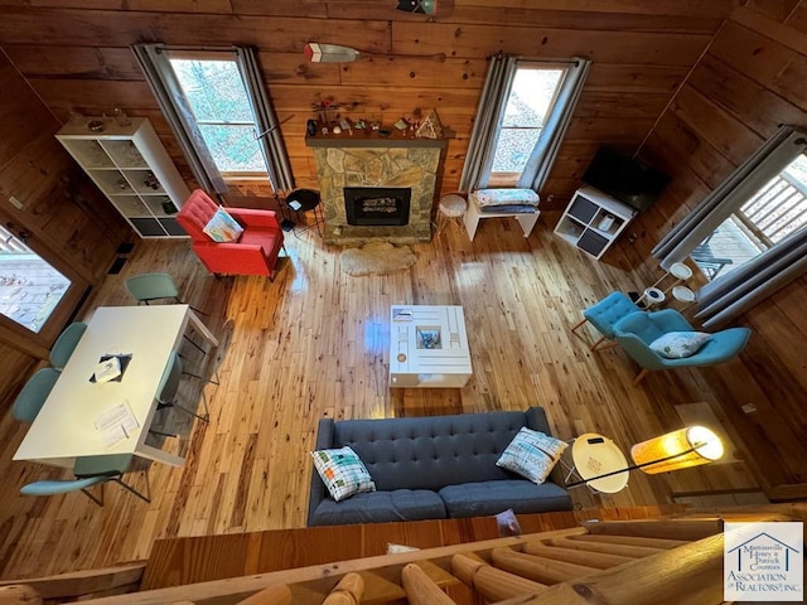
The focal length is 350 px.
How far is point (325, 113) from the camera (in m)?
3.50
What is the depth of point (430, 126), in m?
3.60
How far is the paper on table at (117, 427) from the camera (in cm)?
219.6
